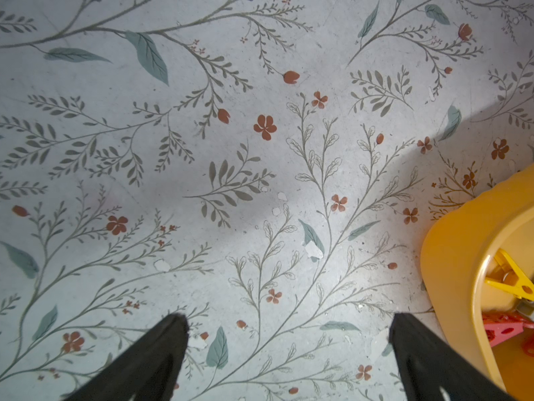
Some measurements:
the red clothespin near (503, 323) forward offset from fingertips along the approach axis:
5.7 cm.
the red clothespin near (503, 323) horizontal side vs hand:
Right.
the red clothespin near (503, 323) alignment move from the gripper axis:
Right: 16.5 cm / down: 7.8 cm.
